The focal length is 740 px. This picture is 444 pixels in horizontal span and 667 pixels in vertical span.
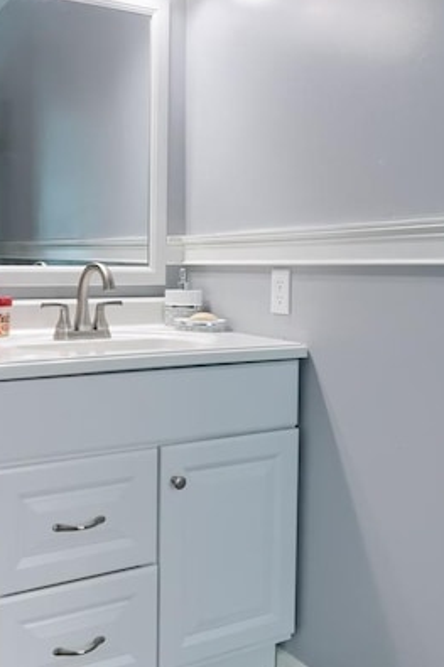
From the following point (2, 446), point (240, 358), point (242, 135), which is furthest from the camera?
point (242, 135)

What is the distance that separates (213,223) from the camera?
2.09 metres

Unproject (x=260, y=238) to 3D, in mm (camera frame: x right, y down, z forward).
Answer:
(92, -243, 1885)

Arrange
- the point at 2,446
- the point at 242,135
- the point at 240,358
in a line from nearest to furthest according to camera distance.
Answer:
the point at 2,446
the point at 240,358
the point at 242,135

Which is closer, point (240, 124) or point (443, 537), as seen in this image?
point (443, 537)

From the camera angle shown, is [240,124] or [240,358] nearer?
[240,358]

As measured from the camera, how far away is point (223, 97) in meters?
2.01

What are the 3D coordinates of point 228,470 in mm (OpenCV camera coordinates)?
(8, 299, 1664)

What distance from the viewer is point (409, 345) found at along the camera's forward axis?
1.50 m

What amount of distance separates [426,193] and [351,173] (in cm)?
21

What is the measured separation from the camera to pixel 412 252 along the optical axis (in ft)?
4.82

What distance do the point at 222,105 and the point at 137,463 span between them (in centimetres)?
104

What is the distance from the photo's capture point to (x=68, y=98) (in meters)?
1.95

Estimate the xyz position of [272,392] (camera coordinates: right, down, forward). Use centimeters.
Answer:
(11, 13, 171)

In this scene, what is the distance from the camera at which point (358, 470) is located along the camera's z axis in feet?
5.37

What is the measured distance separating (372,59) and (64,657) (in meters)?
1.37

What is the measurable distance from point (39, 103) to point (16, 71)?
0.10 metres

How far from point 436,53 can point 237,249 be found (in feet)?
2.43

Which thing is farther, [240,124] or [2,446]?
[240,124]

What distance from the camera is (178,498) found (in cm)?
159

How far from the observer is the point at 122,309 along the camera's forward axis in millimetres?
2079

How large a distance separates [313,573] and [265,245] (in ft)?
2.59

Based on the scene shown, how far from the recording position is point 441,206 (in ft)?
4.64
